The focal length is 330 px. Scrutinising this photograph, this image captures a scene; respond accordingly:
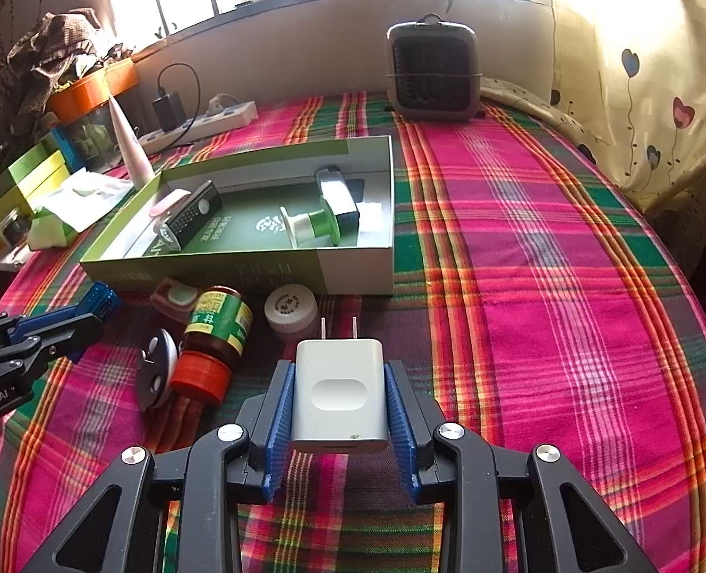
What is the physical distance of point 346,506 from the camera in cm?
11.0

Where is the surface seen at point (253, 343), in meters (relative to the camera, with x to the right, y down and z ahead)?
(-0.054, 0.031, 0.172)

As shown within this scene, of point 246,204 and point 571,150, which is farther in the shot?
point 571,150

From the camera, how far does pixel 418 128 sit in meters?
0.36

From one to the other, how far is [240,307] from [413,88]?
0.35m

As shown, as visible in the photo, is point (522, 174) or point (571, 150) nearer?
point (522, 174)

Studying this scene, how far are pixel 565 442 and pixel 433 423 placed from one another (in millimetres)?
85

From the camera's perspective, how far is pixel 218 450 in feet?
0.23

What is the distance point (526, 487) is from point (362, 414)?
5.7 cm

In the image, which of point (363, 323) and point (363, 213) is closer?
point (363, 323)

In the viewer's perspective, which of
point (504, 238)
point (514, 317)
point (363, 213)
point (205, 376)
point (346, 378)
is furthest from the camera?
point (363, 213)

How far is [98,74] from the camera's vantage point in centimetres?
40.9

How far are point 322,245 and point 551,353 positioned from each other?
157 mm

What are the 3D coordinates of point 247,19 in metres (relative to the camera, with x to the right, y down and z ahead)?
(-0.197, -0.526, 0.456)

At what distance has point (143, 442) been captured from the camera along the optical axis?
0.13 metres

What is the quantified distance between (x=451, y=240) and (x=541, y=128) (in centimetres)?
30.5

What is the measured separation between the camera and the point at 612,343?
13.9 centimetres

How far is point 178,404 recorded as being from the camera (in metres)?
0.15

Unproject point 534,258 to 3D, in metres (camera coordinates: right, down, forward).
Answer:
(0.119, -0.018, 0.191)

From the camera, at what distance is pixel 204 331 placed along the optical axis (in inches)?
5.63

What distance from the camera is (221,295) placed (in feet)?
0.52

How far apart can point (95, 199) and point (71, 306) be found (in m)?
0.28

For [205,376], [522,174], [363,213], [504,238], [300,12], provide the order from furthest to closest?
[300,12]
[522,174]
[363,213]
[504,238]
[205,376]
